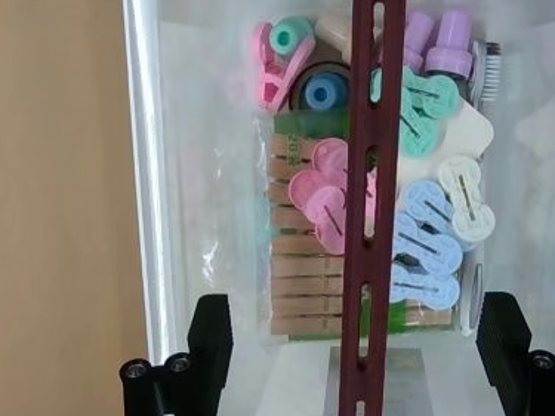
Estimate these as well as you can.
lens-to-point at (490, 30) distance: 37.1 cm
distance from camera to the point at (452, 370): 37.6 cm
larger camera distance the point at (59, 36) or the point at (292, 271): the point at (59, 36)
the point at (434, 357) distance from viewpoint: 38.8 cm
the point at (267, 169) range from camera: 38.1 cm
